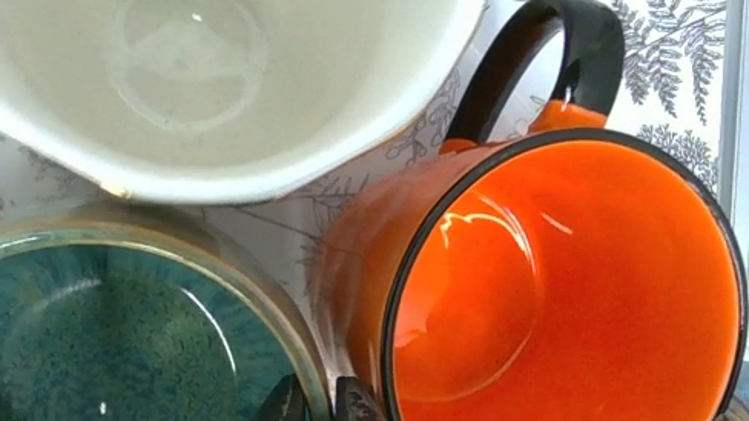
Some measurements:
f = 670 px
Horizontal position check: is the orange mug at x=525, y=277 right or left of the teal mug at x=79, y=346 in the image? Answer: Right
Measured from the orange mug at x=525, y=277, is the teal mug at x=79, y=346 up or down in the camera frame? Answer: Down
